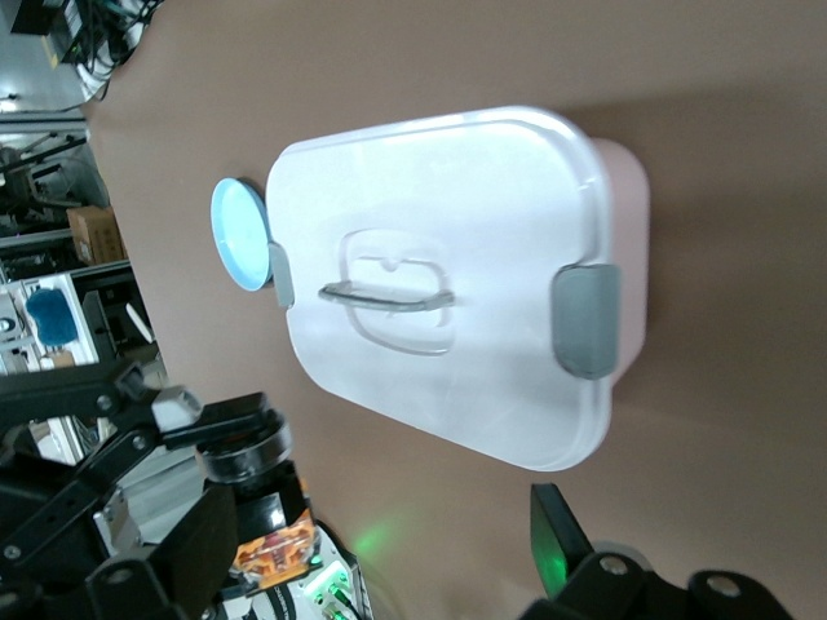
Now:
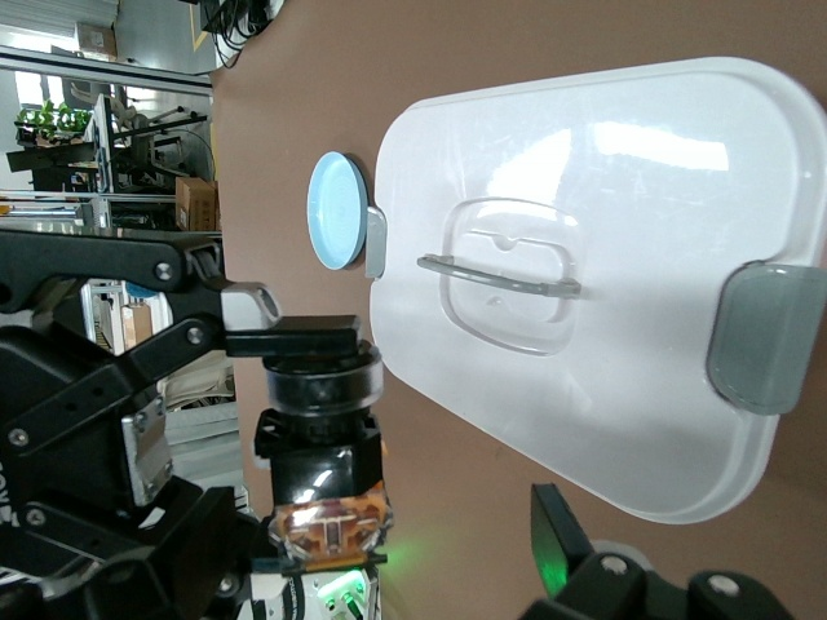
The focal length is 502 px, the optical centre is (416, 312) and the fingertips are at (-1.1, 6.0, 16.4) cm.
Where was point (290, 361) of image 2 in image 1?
[216, 443]
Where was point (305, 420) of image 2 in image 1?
[238, 484]
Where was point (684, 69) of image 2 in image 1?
[490, 117]
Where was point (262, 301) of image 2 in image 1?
[186, 402]
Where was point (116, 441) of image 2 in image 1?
[93, 533]
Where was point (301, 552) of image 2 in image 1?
[257, 576]
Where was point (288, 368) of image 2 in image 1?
[217, 450]
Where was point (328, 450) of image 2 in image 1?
[260, 499]
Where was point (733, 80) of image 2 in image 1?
[524, 128]
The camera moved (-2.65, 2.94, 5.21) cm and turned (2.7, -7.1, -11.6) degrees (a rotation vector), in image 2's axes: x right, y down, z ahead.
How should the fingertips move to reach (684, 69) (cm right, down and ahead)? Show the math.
In image 1: (490, 117)
Lens distortion: small
Without the rotation = (490, 117) rotated by (-2.7, 7.1, 11.6) degrees = (589, 163)
Disparity in x = 589 - 684 = -95 px
Pixels from centre = 589 - 416 = 173 px
Depth = (focal length × move right - pixels from centre × move ahead) / disparity = (502 × (-2.65) - 173 × 5.21) / (-95) = (-1330.3 - 901.33) / (-95) = -2231.63 / (-95) = 23.5 cm
Right of the camera ≈ 12.7 cm
Down from the camera ≈ -11.5 cm
Offset = (right, down, depth) - fingertips = (12.7, -11.5, 23.5) - (-1.1, 6.0, 16.4) = (13.8, -17.5, 7.1) cm
Would closing now pinch that exact spot? no
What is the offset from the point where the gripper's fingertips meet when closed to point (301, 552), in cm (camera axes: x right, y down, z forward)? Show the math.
In image 1: (257, 576)
Lens distortion: small
Without the rotation = (257, 576) rotated by (-2.7, 7.1, 11.6) degrees = (269, 565)
Disparity in x = 269 - 301 = -32 px
Pixels from centre = 269 - 416 = -147 px
Depth = (focal length × move right - pixels from centre × move ahead) / disparity = (502 × (-2.65) - (-147) × 5.21) / (-32) = (-1330.3 - (-765.87)) / (-32) = -564.43 / (-32) = 17.6 cm
Right of the camera = (x - centre x) × depth / focal length = (301 - 416) × 17.6 / 502 = -4.0 cm
Down from the camera = (y - centre y) × depth / focal length = (552 - 312) × 17.6 / 502 = 8.4 cm
Offset = (right, down, depth) - fingertips = (-4.0, 8.4, 17.6) - (-1.1, 6.0, 16.4) = (-2.9, 2.4, 1.2) cm
Would closing now pinch that exact spot? no
